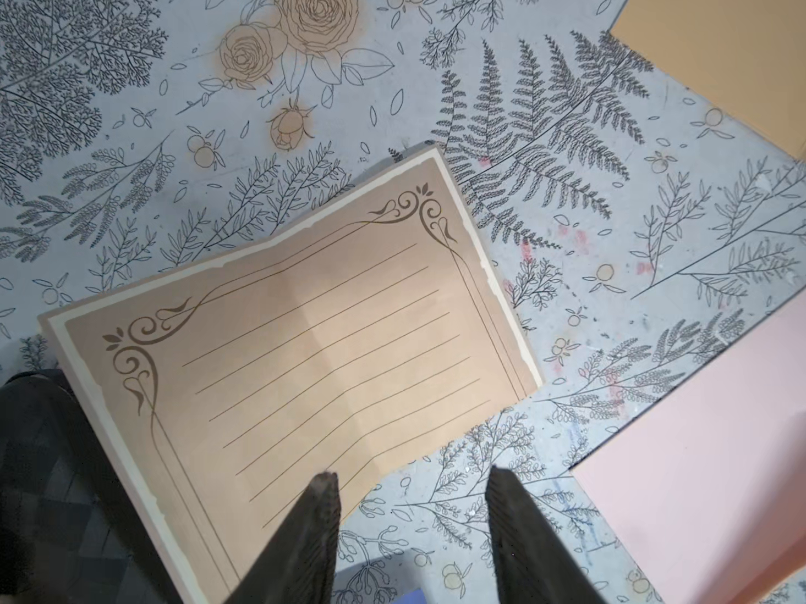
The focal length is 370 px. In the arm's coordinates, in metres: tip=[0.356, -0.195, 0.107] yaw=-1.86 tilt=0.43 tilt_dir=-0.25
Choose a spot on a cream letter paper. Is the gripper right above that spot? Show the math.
Cream letter paper: at (329, 348)
Going straight down, the gripper lands at: (411, 371)
Gap right in the image ≈ -0.043 m
Gap up in the image ≈ 0.011 m
Image right, in the arm's axes = (cos(yaw), sin(yaw)) = (cos(-1.86), sin(-1.86)) = (-0.285, -0.958)
Image up, in the arm's axes = (-sin(yaw), cos(yaw)) = (0.958, -0.285)
Move = gap right × image right + gap up × image up = -0.043 × (-0.285, -0.958) + 0.011 × (0.958, -0.285) = (0.023, 0.038) m
Target = tip + move = (0.356, -0.195) + (0.023, 0.038) = (0.379, -0.157) m
Length of the move = √(0.023² + 0.038²) = 0.044 m
Lined up (within 0.02 m)? 0.044 ≥ 0.02, so no
